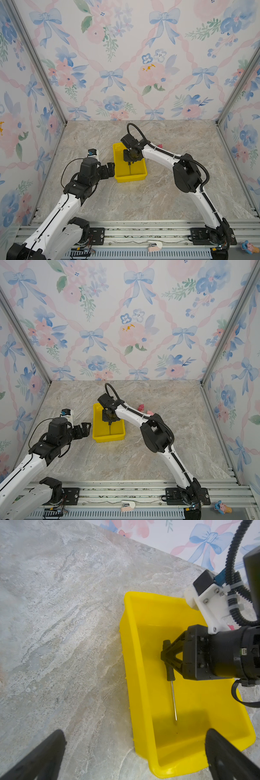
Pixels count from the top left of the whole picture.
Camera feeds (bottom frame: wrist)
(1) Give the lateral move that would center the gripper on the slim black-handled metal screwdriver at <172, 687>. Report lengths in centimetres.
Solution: 7.3 cm to the right
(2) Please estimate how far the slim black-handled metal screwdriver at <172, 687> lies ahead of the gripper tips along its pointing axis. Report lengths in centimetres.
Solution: 15.9 cm
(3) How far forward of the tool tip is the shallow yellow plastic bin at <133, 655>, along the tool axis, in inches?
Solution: 4.8 in
